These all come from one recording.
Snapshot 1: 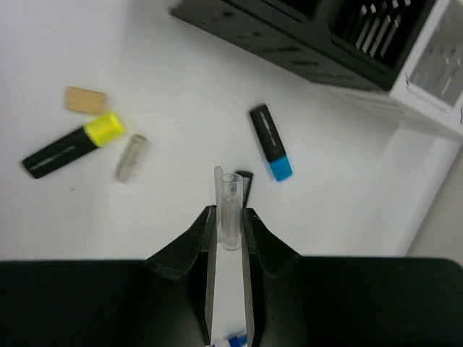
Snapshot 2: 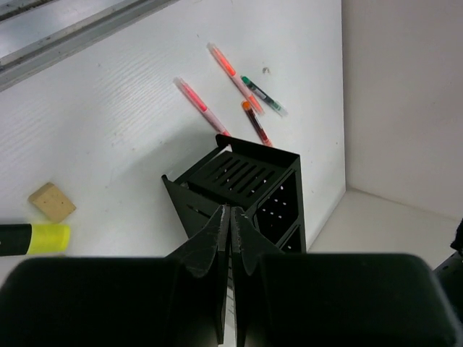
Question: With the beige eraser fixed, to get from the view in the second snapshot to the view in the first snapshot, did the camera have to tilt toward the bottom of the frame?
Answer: Yes

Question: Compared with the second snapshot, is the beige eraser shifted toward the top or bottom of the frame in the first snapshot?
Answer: Top

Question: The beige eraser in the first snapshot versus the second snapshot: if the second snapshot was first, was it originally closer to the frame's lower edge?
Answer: Yes

